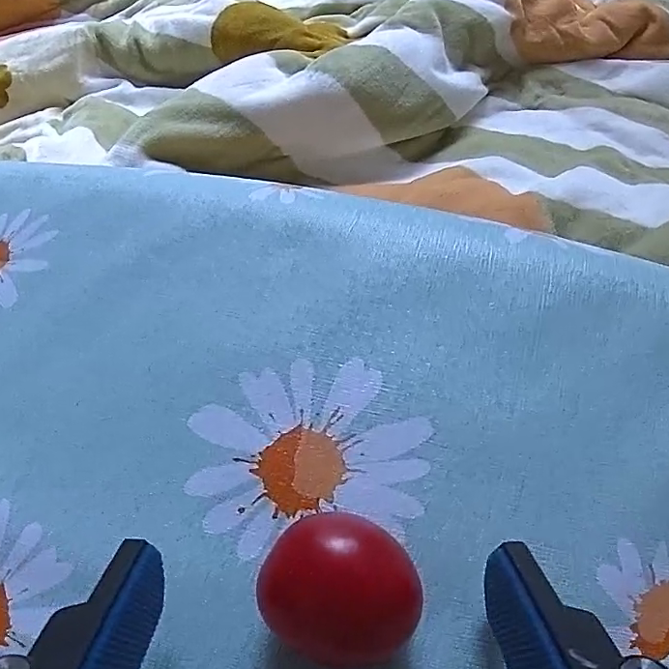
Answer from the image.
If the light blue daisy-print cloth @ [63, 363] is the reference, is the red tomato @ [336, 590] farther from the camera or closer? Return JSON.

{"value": "closer"}

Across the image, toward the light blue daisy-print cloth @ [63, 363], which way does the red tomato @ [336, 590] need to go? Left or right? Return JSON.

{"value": "left"}

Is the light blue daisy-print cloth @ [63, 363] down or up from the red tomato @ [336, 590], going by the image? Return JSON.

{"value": "up"}

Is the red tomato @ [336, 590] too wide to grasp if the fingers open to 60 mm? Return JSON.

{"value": false}

